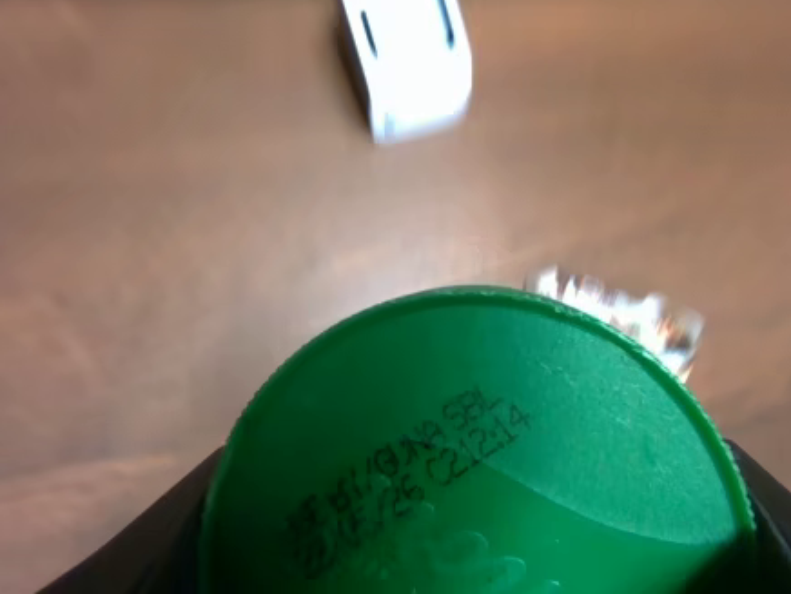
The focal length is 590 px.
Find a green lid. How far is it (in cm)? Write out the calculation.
Location: (472, 449)
Edge pixels: (229, 440), (721, 440)
Size in the image = 721 − 229 = 492 px
True size ≈ 5.8 cm
Distance = focal length × true size / size in the image = 590 × 5.8 / 492 = 7.0 cm
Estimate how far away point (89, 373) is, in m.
0.411
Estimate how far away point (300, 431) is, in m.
0.070
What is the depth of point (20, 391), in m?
0.399
